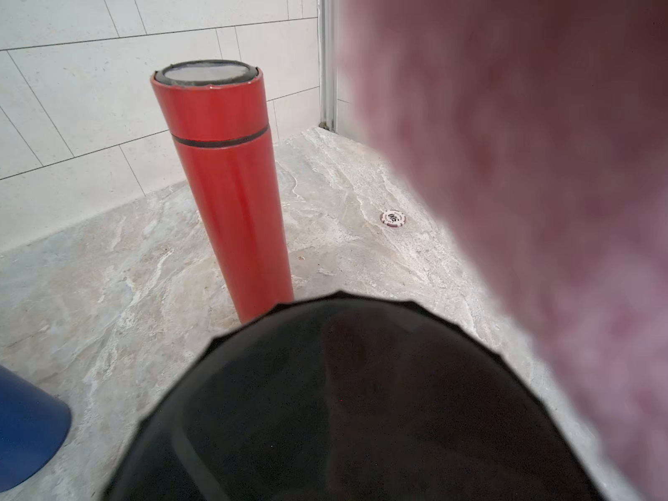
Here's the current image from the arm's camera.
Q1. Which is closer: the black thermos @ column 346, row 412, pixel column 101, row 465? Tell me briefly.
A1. The black thermos @ column 346, row 412 is closest.

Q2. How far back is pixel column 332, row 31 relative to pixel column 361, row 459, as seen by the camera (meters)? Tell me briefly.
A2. Pixel column 332, row 31 sits 0.546 metres further back.

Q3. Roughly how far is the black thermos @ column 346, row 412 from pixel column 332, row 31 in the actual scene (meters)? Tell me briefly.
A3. Best guess: 0.722 metres.

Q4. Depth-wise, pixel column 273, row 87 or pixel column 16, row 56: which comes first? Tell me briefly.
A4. I'd say pixel column 16, row 56.

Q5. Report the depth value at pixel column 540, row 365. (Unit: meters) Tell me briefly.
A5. Pixel column 540, row 365 sits about 0.267 metres away.

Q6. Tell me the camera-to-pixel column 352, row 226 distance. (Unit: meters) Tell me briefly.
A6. Maybe 0.424 metres.

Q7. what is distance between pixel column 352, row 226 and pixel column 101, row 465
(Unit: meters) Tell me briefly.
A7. Approximately 0.349 metres.

